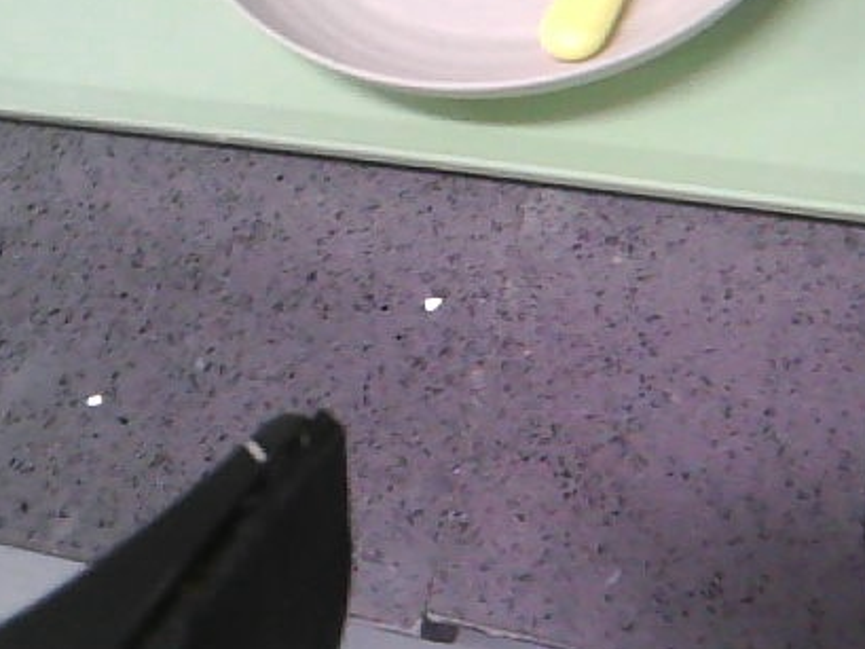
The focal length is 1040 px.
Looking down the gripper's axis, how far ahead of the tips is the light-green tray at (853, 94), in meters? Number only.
0.21
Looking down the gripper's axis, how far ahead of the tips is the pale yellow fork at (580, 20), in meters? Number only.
0.23
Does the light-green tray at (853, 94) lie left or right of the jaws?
right
